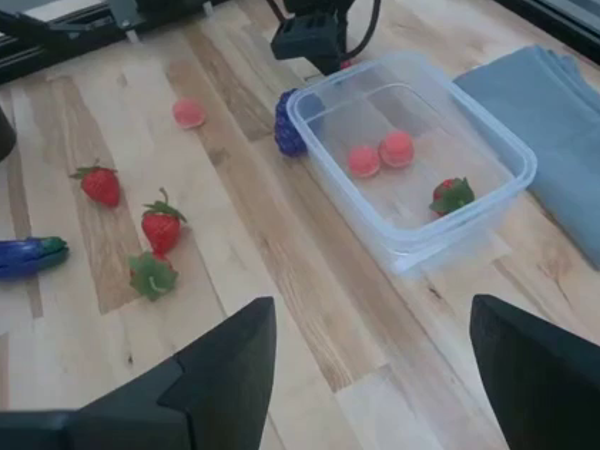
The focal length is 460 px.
[INFO] range offset the point at (476, 89) behind the point at (398, 292): 10 centimetres.
[INFO] depth at the point at (461, 365): 31 centimetres.
[INFO] the point at (167, 368)/the point at (314, 60) farther from lens: The point at (314, 60).
